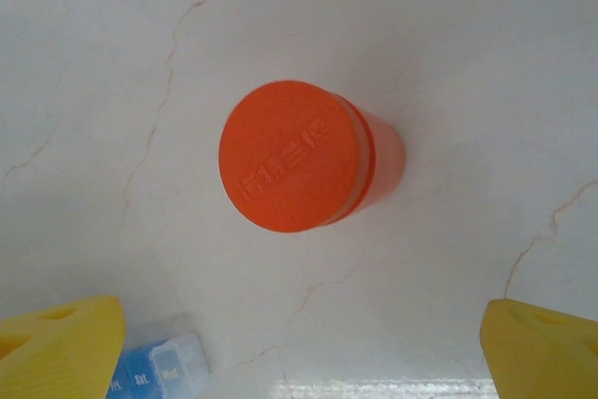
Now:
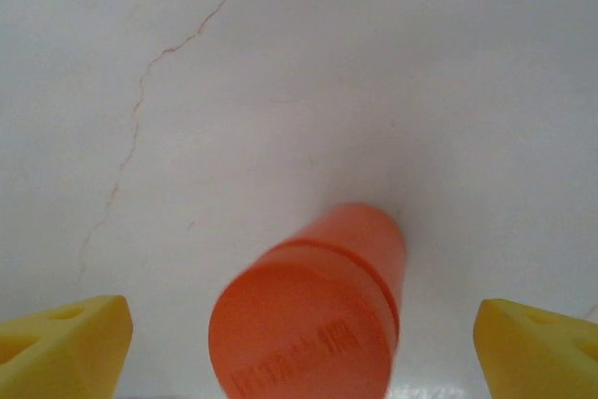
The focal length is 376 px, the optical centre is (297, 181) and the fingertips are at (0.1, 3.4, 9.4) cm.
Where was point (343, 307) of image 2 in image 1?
[320, 108]
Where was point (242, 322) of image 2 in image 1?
[245, 136]
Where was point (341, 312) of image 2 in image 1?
[319, 113]
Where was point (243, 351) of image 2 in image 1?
[245, 161]
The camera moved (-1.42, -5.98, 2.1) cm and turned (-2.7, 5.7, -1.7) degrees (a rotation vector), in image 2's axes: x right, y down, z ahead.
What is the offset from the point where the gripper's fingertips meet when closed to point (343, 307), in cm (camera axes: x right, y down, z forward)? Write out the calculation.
Same point in image 1: (320, 108)
Lens distortion: small
Corrected for the turn = (320, 108) rotated by (2.7, -5.7, 1.7) degrees = (285, 90)
Shift in y = 90 - 307 = -217 px
Pixels from centre = 90 - 181 = -91 px
Depth = (focal length · move down - pixels from centre · move ahead) / shift = (376 · (-5.98) - (-91) · 2.1) / (-217) = (-2248.48 - (-191.1)) / (-217) = -2057.38 / (-217) = 9.5 cm
Right of the camera = (x - centre x) · depth / focal length = (343 - 297) · 9.5 / 376 = 1.2 cm
Down from the camera = (y - centre y) · depth / focal length = (307 - 181) · 9.5 / 376 = 3.2 cm
From the fingertips = (right, down, depth) - fingertips = (1.2, 3.2, 9.5) - (0.1, 3.4, 9.4) = (1.1, -0.2, 0.1) cm
Would closing now pinch that exact spot? yes
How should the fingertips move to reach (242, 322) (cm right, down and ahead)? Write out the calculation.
Same point in image 1: (245, 136)
Lens distortion: small
Corrected for the turn = (245, 136) rotated by (2.7, -5.7, 1.7) degrees = (207, 115)
Shift in y = 115 - 322 = -207 px
Pixels from centre = 115 - 181 = -66 px
Depth = (focal length · move down - pixels from centre · move ahead) / shift = (376 · (-5.98) - (-66) · 2.1) / (-207) = (-2248.48 - (-138.6)) / (-207) = -2109.88 / (-207) = 10.2 cm
Right of the camera = (x - centre x) · depth / focal length = (242 - 297) · 10.2 / 376 = -1.5 cm
Down from the camera = (y - centre y) · depth / focal length = (322 - 181) · 10.2 / 376 = 3.8 cm
From the fingertips = (right, down, depth) - fingertips = (-1.5, 3.8, 10.2) - (0.1, 3.4, 9.4) = (-1.6, 0.4, 0.8) cm
Would closing now pinch that exact spot? yes
